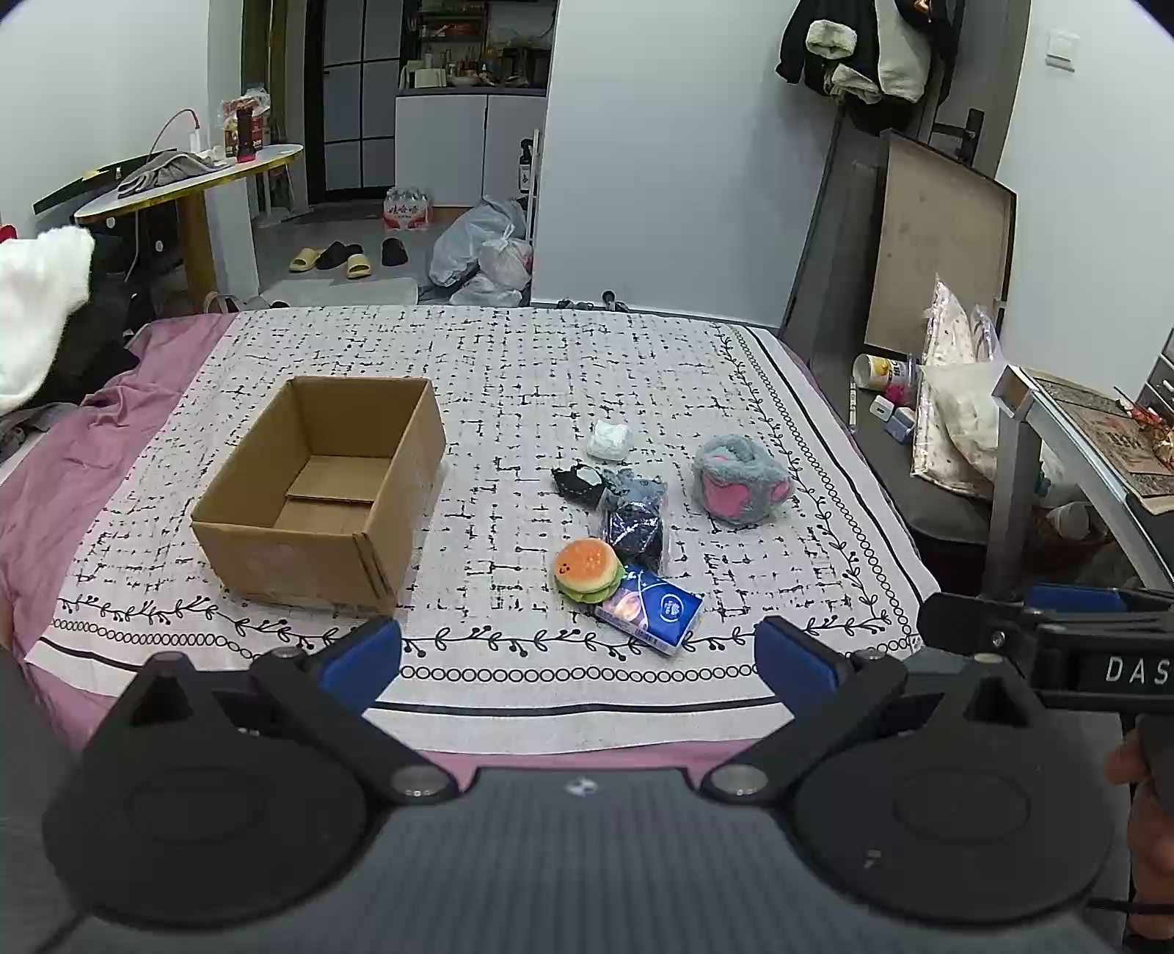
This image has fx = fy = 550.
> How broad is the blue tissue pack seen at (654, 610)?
~6.6 cm
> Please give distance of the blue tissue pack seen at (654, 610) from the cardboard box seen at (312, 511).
~32.5 cm
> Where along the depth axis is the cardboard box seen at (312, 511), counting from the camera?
~47.4 cm
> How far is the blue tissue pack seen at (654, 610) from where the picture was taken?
~41.8 cm
